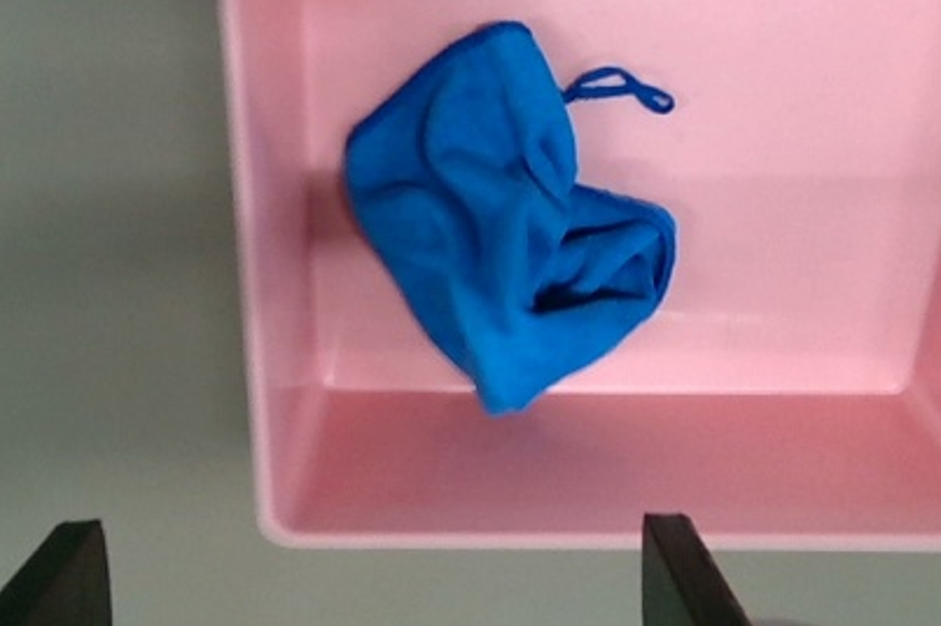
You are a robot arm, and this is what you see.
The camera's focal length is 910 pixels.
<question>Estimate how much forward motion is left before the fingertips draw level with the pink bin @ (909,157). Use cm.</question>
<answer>25.2 centimetres</answer>
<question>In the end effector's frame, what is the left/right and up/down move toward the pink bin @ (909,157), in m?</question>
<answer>0.230 metres right / 0.051 metres up</answer>
